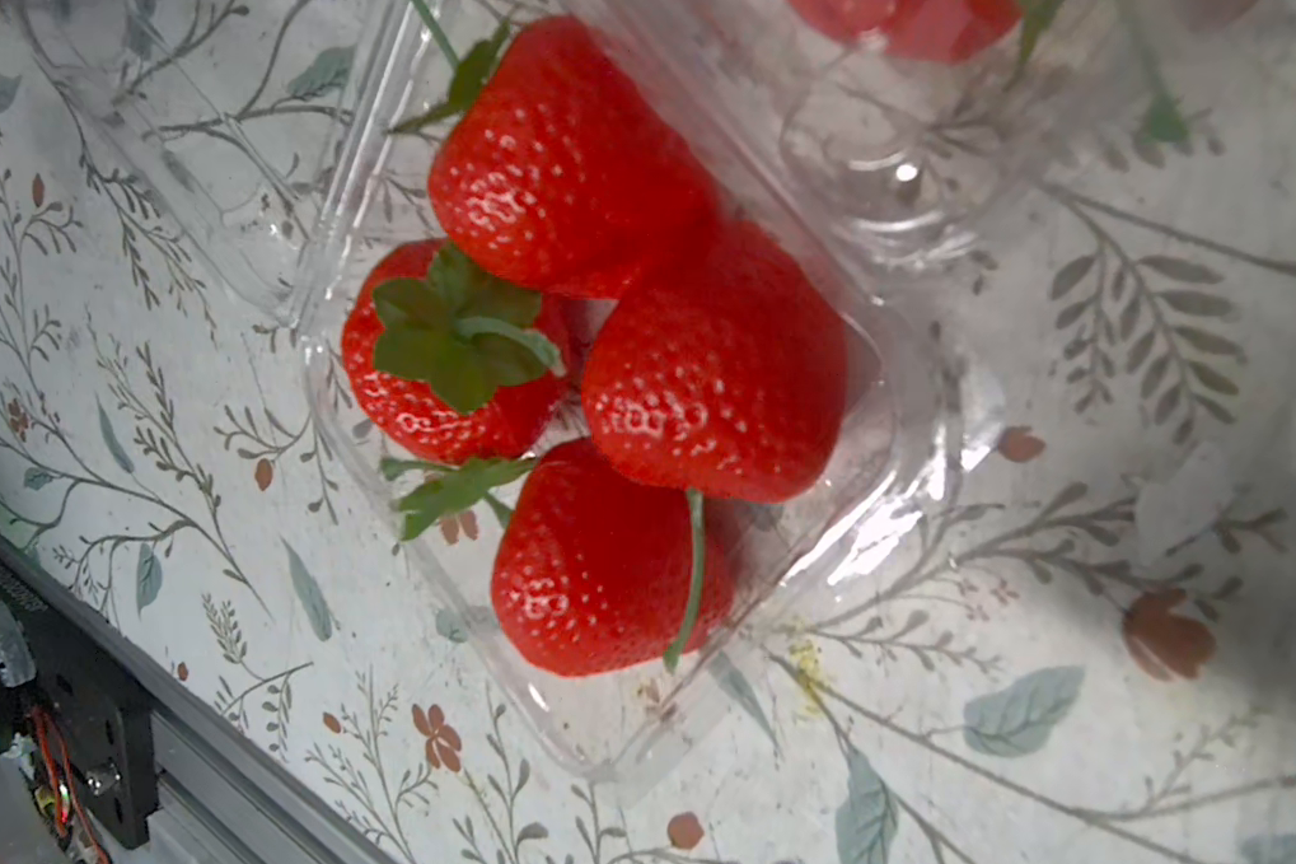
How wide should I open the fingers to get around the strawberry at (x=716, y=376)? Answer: roughly 4.0 centimeters
